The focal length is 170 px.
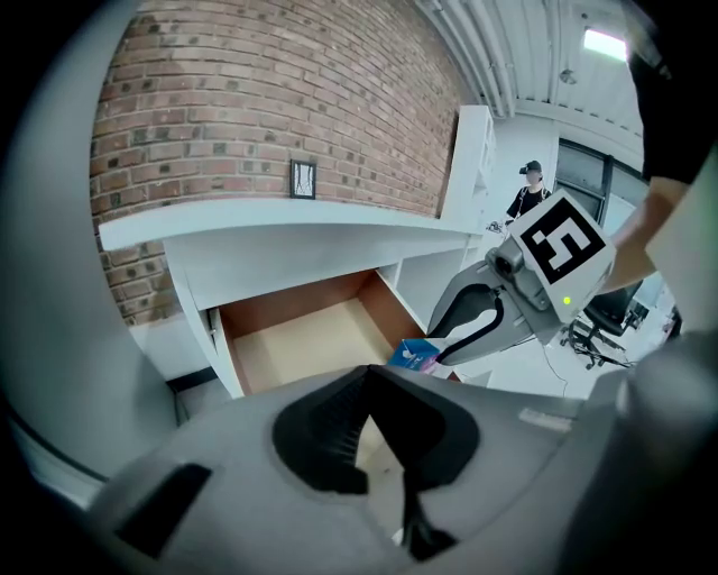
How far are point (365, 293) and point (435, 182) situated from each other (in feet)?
4.915

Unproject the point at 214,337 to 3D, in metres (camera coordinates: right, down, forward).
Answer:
(-0.168, 0.058, 0.148)

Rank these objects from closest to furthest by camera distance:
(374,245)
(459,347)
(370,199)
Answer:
(459,347), (374,245), (370,199)

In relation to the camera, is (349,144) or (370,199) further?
(370,199)

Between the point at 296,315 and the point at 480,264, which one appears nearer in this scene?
the point at 480,264

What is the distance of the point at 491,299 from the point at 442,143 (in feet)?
5.625

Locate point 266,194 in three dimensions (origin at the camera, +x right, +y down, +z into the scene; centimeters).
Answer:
(-37.5, -34.1, 54.3)

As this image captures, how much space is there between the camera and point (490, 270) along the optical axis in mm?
162

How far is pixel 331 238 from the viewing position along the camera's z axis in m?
0.192

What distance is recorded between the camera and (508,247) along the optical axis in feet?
0.420

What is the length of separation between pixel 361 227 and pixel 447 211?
161.2 cm

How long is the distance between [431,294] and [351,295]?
572 millimetres

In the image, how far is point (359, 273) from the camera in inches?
12.98

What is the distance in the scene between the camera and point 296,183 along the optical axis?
583mm

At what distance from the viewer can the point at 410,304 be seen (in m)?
0.931

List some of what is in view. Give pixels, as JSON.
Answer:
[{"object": "brick wall", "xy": [248, 101]}]

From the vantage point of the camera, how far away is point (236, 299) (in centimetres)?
14.5

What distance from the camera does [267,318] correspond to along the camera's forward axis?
0.844ft
